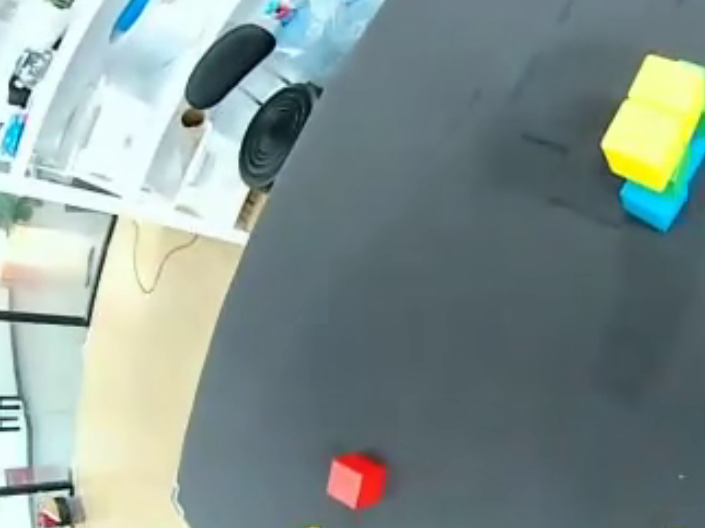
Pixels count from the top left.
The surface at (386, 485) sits 319 mm from the camera.
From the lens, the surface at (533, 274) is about 282 mm away.
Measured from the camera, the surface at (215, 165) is 1522 mm away.
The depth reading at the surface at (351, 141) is 424 mm.
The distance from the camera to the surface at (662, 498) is 194 mm.
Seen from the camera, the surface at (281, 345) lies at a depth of 421 mm.
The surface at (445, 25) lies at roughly 392 mm from the camera.
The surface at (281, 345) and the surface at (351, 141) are 196 mm apart.
